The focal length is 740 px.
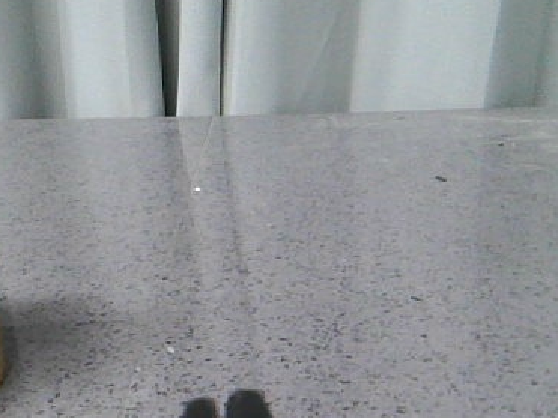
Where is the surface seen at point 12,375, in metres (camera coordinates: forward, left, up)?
(0.285, 0.106, -0.066)

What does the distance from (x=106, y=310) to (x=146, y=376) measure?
6.1 centimetres

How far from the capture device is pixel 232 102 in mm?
678

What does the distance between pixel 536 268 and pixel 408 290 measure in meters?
0.069

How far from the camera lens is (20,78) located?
0.687 meters

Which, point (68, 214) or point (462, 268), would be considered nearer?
point (462, 268)

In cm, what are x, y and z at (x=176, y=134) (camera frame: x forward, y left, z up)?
(61.7, 8.5, 6.2)

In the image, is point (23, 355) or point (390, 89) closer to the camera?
point (23, 355)

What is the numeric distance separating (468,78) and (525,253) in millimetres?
310

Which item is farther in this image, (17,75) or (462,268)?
(17,75)

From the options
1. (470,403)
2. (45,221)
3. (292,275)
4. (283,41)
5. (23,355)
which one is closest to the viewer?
(470,403)

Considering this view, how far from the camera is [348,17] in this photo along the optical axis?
2.223 ft

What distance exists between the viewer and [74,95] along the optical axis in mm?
690

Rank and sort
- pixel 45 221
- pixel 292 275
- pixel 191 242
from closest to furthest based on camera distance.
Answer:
pixel 292 275 → pixel 191 242 → pixel 45 221

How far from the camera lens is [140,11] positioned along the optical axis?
25.58 inches

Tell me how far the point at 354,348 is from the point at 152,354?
83 millimetres

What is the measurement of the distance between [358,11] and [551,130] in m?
0.195

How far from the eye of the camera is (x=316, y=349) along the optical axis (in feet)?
0.999

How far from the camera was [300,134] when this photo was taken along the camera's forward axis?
0.611 m

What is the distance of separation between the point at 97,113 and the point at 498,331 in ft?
1.560

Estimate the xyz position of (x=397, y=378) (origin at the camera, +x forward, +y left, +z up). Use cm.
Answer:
(28.5, -4.5, -6.5)

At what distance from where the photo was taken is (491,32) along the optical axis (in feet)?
2.126

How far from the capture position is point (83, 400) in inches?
10.62
